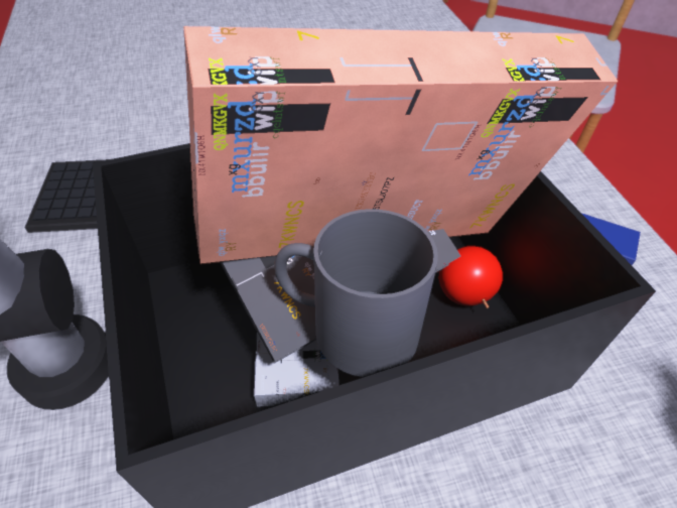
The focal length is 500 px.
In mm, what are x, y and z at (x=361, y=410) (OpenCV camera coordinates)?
(16, 112, 357)

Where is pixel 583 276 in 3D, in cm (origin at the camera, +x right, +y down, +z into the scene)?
(21.7, 2.0, 44.7)

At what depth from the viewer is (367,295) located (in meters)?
0.327

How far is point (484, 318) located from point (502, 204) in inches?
5.90

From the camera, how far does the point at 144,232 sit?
0.546m

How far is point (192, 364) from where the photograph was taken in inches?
20.44

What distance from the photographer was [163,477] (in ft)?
1.054

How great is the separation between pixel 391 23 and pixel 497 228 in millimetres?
654

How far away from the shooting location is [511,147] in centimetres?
39.7

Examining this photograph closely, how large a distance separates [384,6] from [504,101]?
0.852 meters

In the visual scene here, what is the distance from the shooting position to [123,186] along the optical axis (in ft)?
1.618

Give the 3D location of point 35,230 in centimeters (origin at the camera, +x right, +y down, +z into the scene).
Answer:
(-39.3, -3.1, 63.2)

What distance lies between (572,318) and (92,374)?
433mm

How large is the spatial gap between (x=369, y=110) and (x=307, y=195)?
0.297ft

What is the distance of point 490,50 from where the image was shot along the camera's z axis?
1.127ft

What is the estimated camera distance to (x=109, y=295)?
37.1cm

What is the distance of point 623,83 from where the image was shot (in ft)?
7.460

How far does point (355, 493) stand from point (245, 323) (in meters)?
0.211
